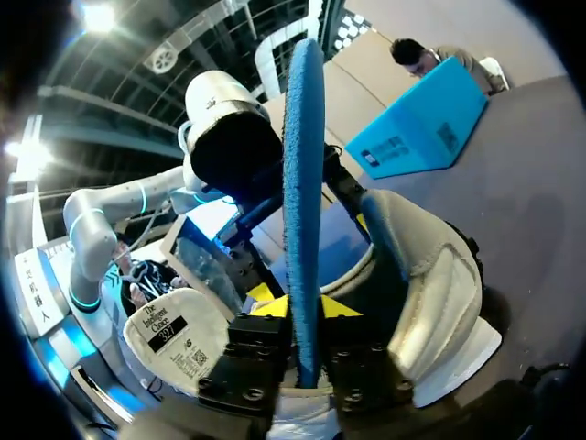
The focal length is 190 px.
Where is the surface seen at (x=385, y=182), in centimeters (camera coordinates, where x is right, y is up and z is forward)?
(21.2, 11.4, 47.4)

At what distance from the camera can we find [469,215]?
160 mm

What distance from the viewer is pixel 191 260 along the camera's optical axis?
2.203m

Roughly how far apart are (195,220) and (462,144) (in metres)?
1.976

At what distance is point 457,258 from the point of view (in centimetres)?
6.5

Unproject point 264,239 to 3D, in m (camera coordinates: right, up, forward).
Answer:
(-0.485, -0.163, 2.191)

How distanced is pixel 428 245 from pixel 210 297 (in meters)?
2.833

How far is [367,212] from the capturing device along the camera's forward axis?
0.298 feet

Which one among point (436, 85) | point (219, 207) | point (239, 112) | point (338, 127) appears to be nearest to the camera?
point (239, 112)

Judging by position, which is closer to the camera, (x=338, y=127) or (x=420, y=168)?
(x=420, y=168)

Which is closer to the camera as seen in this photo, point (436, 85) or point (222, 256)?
point (436, 85)

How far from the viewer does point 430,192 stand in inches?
10.38

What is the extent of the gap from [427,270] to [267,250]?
2226 mm

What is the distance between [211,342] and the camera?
0.357 feet

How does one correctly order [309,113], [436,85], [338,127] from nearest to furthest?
[309,113], [436,85], [338,127]

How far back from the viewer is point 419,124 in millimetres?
241

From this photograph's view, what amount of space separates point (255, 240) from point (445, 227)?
223.3 centimetres

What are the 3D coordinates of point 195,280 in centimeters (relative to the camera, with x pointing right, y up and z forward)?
(-152.5, -76.3, 226.9)

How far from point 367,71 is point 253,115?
8.614ft

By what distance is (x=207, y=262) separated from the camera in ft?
7.260

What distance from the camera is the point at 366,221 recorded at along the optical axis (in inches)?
3.92

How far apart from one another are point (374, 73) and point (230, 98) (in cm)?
256.4

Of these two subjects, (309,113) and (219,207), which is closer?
(309,113)
